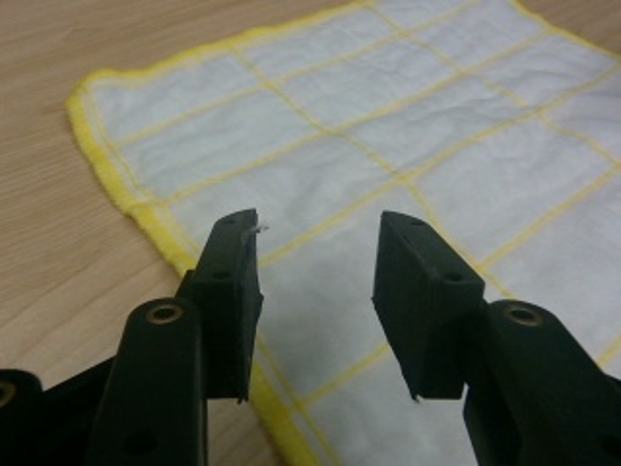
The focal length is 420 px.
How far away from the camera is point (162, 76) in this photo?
0.697 feet

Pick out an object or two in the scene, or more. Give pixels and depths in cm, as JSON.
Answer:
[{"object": "cloth", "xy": [410, 125], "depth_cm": 20.5}]

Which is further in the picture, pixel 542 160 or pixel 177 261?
pixel 542 160

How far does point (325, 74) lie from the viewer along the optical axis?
226 mm

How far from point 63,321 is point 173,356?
9.7 centimetres

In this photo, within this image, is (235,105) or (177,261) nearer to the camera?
(177,261)

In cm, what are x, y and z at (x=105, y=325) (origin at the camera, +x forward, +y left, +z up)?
(13.4, 6.7, -3.0)

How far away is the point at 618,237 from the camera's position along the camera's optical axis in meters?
0.179

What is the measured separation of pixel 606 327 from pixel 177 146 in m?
0.180

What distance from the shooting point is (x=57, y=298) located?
13.7 centimetres

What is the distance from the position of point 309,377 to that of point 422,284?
2.64 inches

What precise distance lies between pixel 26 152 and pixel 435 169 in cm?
17.9

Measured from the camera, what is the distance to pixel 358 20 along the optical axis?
0.263 metres

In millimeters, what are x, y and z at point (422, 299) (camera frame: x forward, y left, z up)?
(79, -20, -12)

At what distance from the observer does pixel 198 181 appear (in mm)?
172

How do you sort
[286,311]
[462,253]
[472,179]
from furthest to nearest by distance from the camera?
1. [472,179]
2. [462,253]
3. [286,311]

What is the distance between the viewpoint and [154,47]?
0.746 ft

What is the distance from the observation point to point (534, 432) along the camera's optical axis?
53 mm
